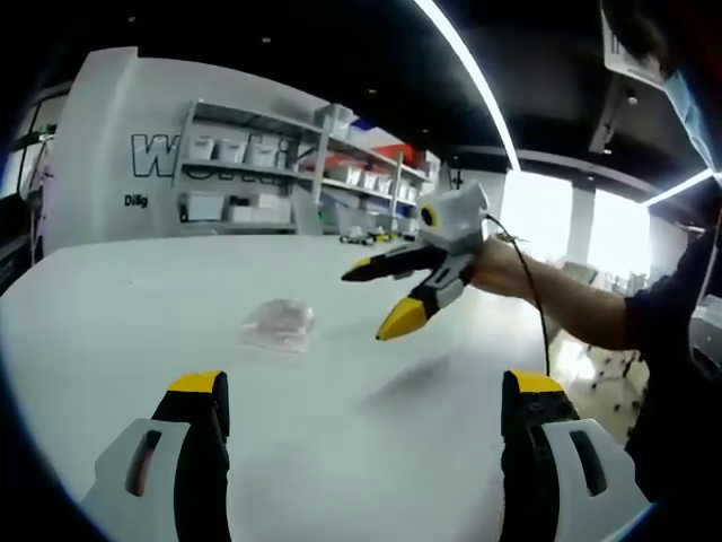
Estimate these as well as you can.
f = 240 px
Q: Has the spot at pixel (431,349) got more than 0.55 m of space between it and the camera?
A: no
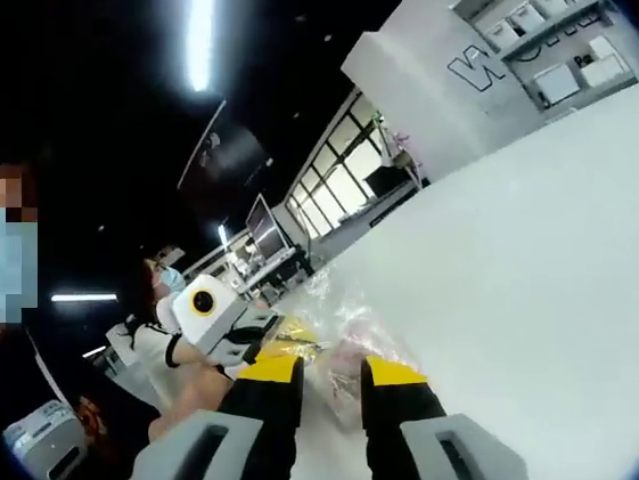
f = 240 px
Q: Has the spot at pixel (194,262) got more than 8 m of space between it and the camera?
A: no
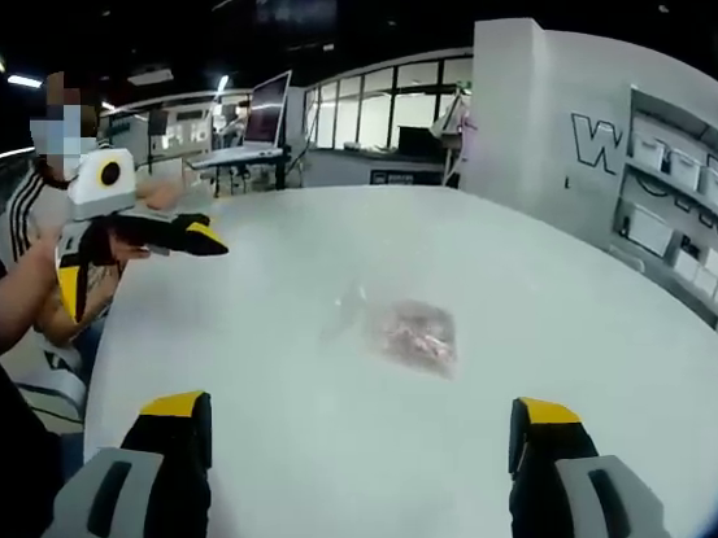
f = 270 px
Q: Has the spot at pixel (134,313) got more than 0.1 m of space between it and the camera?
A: yes
